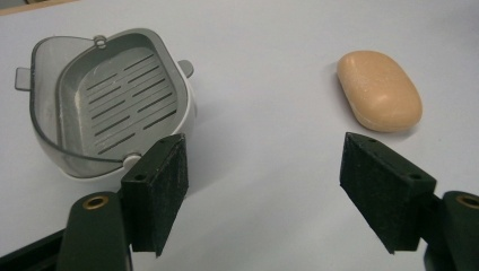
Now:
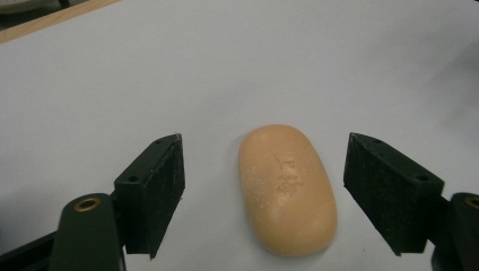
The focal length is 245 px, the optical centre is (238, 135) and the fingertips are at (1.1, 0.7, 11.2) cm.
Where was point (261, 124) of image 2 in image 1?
[352, 50]
